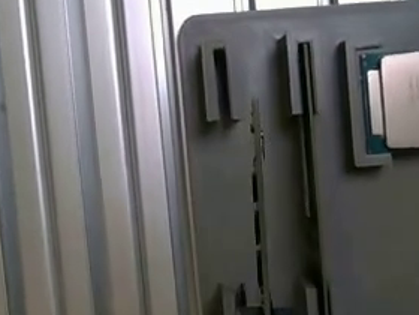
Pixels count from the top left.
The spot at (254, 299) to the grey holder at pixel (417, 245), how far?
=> 8.0cm
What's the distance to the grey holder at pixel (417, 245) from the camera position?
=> 27.2cm
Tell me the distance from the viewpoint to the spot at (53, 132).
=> 27.2cm
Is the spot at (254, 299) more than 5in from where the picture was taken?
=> Yes
